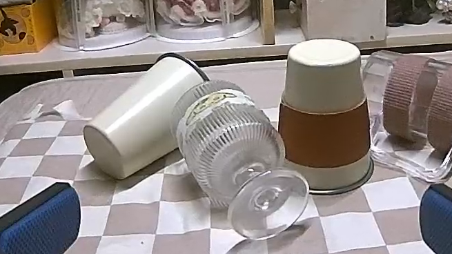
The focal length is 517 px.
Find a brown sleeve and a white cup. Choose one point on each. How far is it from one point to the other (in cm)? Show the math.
Brown sleeve: pixel (324, 116), depth ≈ 37.9 cm
White cup: pixel (140, 123), depth ≈ 41.4 cm
Difference in the image plane ≈ 14.4 cm
Depth difference = 41.4 − 37.9 = 3.5 cm
Straight-line distance = √(difference in the image plane² + depth difference²) = √(14.4² + 3.5²) = 14.8 cm
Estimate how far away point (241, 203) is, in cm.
34.0
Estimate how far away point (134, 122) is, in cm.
41.2
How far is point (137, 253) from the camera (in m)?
0.337
